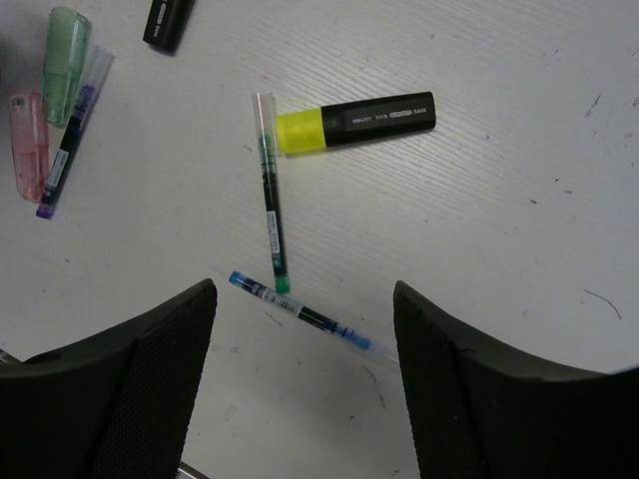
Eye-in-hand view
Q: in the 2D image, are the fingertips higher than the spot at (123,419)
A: yes
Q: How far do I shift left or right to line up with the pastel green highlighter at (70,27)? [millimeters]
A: left by 182 millimeters
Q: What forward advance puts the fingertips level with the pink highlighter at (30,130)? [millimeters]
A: 176 millimeters
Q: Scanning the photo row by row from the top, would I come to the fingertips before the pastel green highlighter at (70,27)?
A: no
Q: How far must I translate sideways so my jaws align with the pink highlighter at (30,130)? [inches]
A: left by 8.6 inches
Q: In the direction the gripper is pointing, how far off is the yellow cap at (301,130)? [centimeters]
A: 14.3 centimeters
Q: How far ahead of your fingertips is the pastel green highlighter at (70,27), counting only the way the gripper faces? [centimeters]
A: 22.6 centimeters
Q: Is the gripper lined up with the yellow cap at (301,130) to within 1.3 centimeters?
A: no
